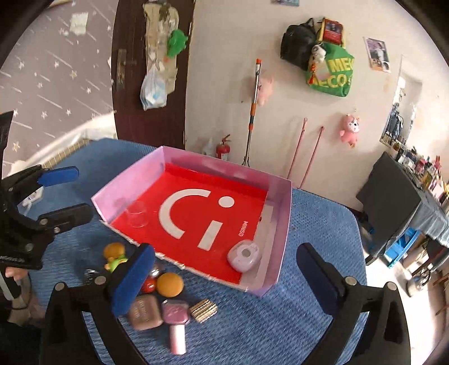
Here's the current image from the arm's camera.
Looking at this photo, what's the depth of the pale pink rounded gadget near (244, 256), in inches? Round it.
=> 10in
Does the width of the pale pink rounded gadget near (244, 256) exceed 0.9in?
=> yep
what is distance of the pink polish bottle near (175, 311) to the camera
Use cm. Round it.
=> 18cm
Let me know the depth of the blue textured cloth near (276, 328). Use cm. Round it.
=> 18cm
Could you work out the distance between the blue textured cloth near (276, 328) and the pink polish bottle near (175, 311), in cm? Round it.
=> 14cm
